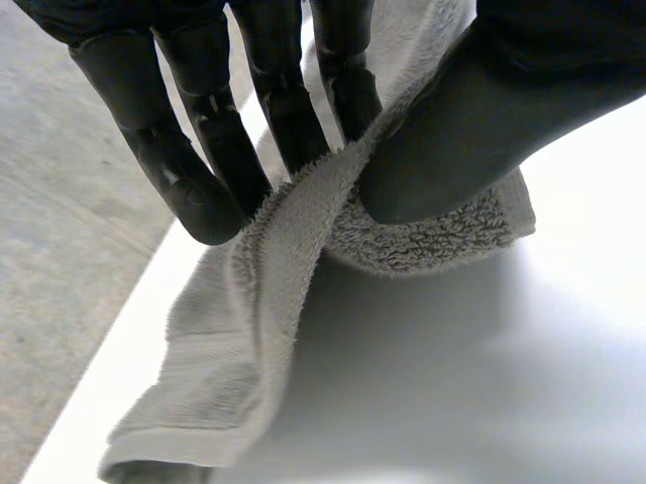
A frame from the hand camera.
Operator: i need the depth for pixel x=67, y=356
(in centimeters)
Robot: 60.7cm.
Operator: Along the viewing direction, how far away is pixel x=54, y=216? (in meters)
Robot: 0.626m.
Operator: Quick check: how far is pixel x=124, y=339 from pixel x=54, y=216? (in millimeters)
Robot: 237mm.
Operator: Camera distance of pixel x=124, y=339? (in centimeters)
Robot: 57.2cm.
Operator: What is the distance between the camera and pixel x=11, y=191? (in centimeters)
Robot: 59.5cm.
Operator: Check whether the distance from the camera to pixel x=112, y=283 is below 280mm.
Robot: No.
